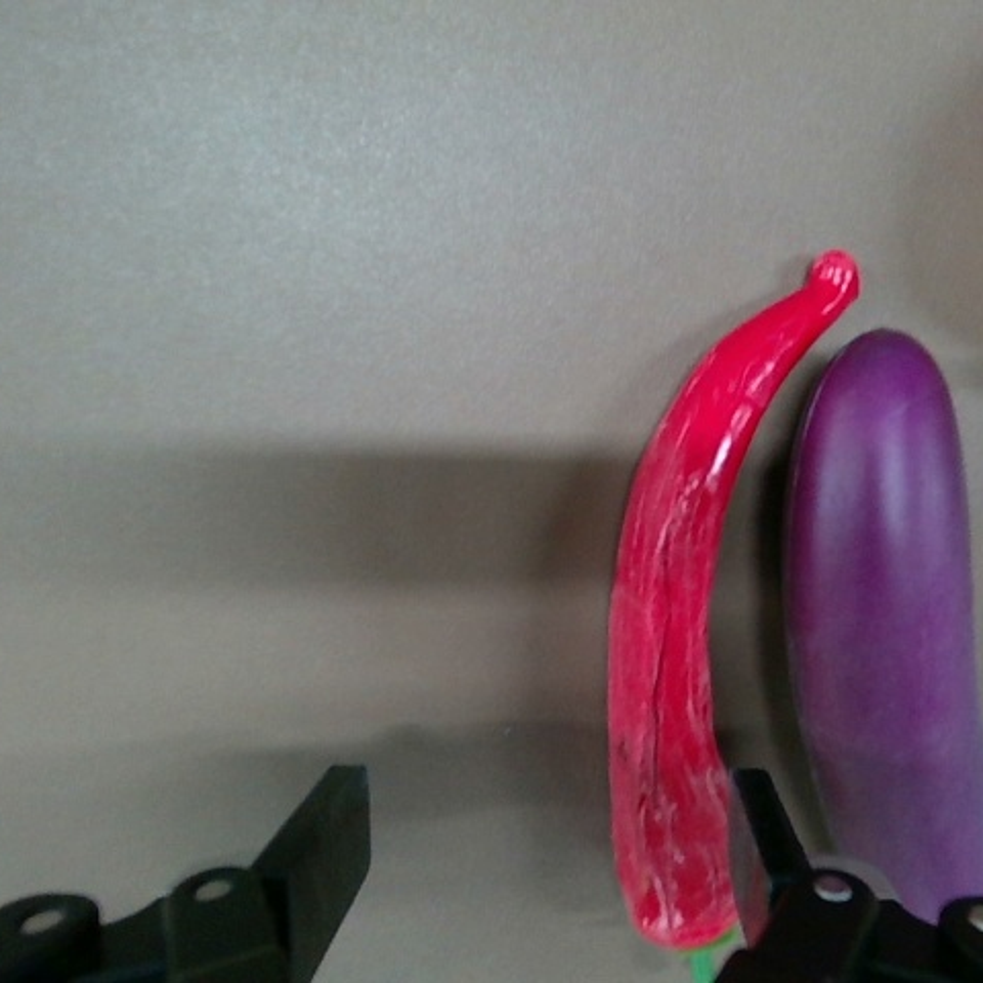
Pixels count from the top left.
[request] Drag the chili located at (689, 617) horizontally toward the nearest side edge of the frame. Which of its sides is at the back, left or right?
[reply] left
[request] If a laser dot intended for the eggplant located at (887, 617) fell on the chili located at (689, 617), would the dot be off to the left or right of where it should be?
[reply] left
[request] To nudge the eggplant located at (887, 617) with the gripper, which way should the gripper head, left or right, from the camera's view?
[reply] right
